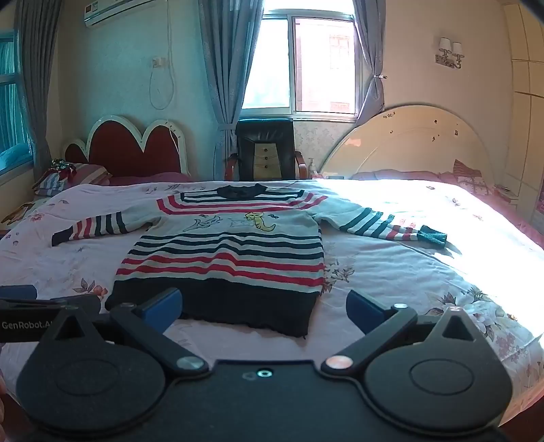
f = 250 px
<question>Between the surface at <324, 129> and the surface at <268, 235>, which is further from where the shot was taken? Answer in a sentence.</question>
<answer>It would be the surface at <324, 129>.</answer>
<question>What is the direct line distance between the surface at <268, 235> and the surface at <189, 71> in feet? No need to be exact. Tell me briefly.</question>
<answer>Roughly 6 feet in a straight line.</answer>
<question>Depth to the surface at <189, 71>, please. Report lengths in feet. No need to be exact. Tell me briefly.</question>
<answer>Roughly 6 feet from the viewpoint.</answer>
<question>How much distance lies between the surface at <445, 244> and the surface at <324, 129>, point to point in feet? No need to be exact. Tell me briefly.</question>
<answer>5 feet or so.</answer>
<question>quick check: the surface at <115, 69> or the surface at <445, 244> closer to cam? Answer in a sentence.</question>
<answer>It looks like the surface at <445, 244> is nearer.</answer>
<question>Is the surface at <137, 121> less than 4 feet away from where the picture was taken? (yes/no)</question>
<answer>no</answer>
